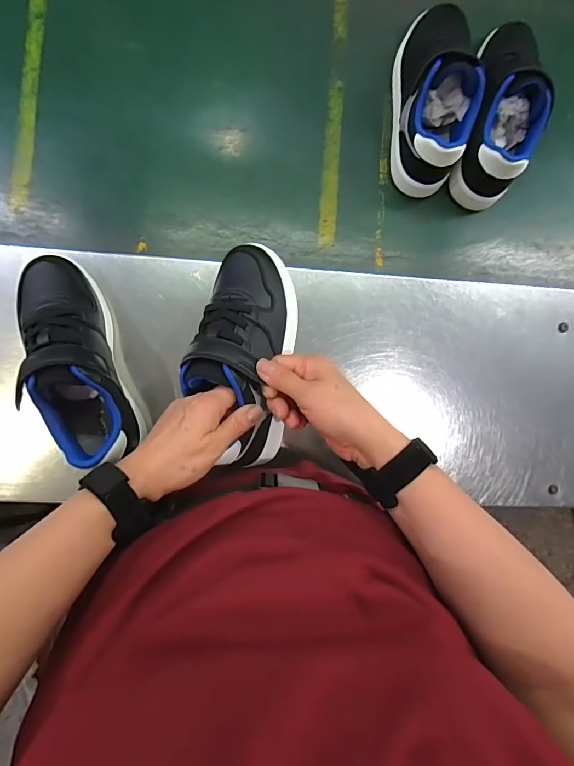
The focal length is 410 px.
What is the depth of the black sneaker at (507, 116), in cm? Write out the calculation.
Edge pixels: (523, 22), (480, 211)
Actual span across the line of sight: about 22.3 cm
Apparent span = sqrt((523 - 480)^2 + (211 - 22)^2) = 194 px
Distance = focal length * actual span / apparent span = 410 * 22.3 / 194 = 47.1 cm
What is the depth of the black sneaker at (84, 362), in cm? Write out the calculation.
Edge pixels: (31, 261), (97, 465)
Actual span across the line of sight: about 20.4 cm
Apparent span = sqrt((97 - 31)^2 + (465 - 261)^2) = 214 px
Distance = focal length * actual span / apparent span = 410 * 20.4 / 214 = 39.1 cm
